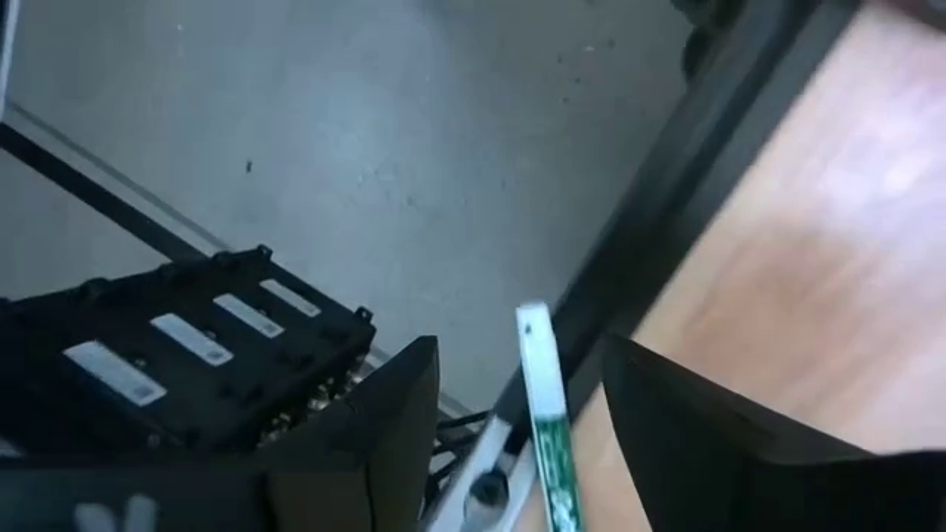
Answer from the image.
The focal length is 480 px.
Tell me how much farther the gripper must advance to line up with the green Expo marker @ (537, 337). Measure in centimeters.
1.8 cm
